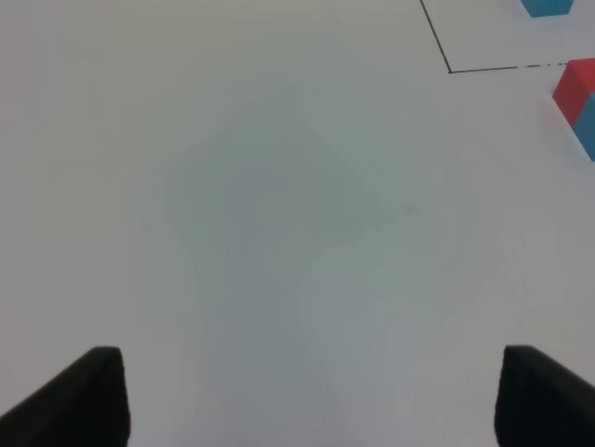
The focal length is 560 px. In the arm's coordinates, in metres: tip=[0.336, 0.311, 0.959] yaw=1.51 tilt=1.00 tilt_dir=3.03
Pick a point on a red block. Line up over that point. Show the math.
Red block: pixel (575, 88)
Going straight down, the gripper lands: below the image
Gap right in the image ≈ 0.238 m
Gap up in the image ≈ 0.306 m
Image right, in the arm's axes = (cos(yaw), sin(yaw)) = (cos(1.51), sin(1.51)) = (0.061, 0.998)
Image up, in the arm's axes = (-sin(yaw), cos(yaw)) = (-0.998, 0.061)
Move = gap right × image right + gap up × image up = 0.238 × (0.061, 0.998) + 0.306 × (-0.998, 0.061) = (-0.291, 0.256) m
Goal = tip + move = (0.336, 0.311) + (-0.291, 0.256) = (0.045, 0.567) m
Distance to move = √((-0.291)² + 0.256²) = 0.388 m
Already lined up (within 0.02 m)? 0.388 ≥ 0.02, so no
